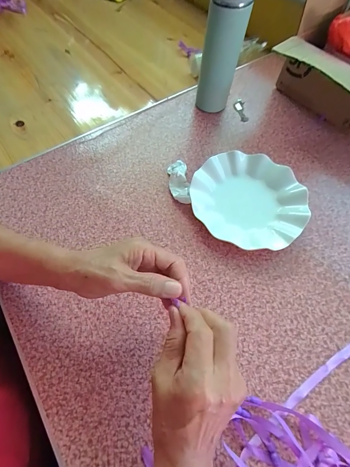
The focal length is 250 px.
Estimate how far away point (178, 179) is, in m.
0.433
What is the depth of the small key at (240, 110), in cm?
54.8
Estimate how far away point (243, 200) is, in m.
0.410
